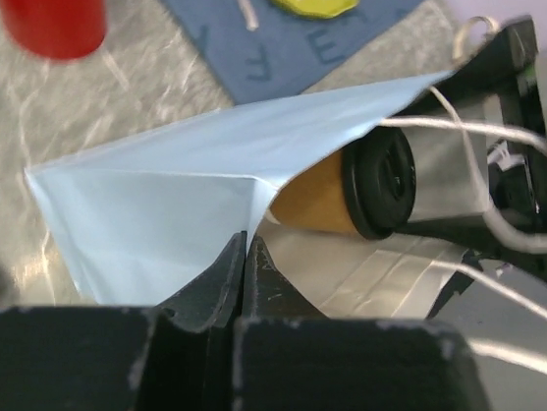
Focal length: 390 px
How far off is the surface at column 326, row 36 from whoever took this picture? roughly 22in
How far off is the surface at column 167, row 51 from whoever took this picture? roughly 18in
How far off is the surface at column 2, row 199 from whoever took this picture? roughly 15in
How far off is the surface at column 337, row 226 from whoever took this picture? roughly 11in
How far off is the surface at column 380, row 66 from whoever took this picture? roughly 24in
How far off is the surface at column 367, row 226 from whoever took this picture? roughly 10in
